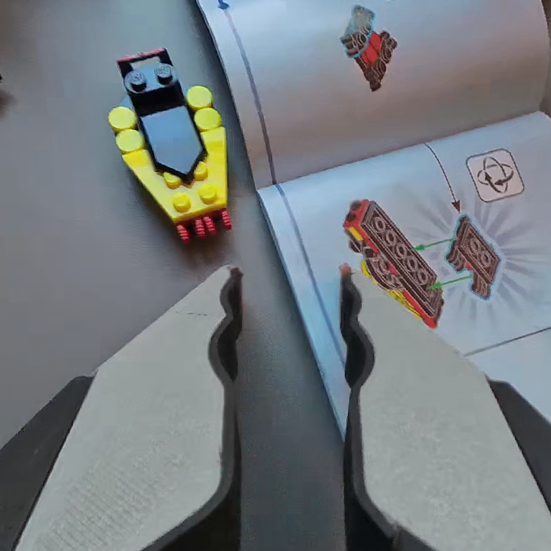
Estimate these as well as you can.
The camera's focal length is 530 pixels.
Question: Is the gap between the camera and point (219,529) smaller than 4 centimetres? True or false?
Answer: False.

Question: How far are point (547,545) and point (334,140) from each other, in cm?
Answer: 13 centimetres.

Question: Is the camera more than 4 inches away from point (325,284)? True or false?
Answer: True.

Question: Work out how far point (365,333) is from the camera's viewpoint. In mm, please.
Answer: 106 millimetres.

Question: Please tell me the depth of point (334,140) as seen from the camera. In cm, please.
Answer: 17 centimetres.

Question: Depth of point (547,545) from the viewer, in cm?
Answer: 6 centimetres.

